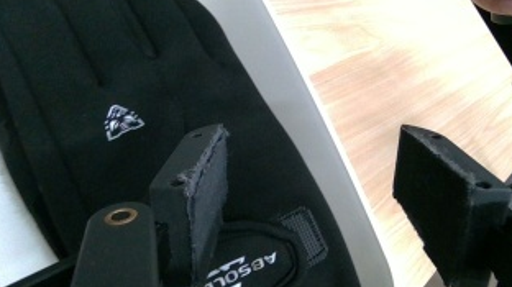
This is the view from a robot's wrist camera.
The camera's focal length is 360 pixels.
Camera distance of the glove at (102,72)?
Close to 14.5 centimeters.
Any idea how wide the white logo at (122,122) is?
Somewhere near 1.2 centimeters.
